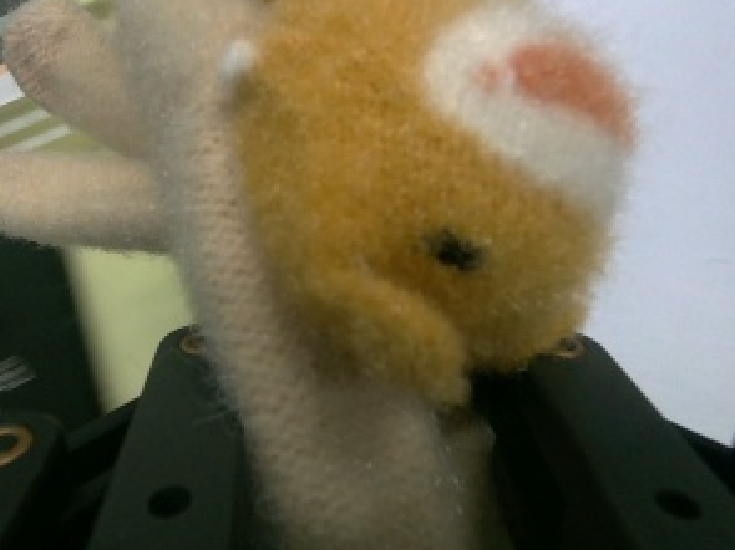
From where the picture was taken, the plush toy at pixel x=374, y=227 is about 64 mm away.
The point at x=442, y=508 and the point at x=168, y=434 are 37 mm apart.
The point at x=624, y=411 is at a depth of 70 mm.
The point at x=497, y=518 lies at roughly 78 mm from the camera.
Between the point at x=708, y=354 and the point at x=292, y=449, the lens is nearest to the point at x=292, y=449.
For the point at x=718, y=426 versus the point at x=168, y=434, the deeper object is the point at x=718, y=426.
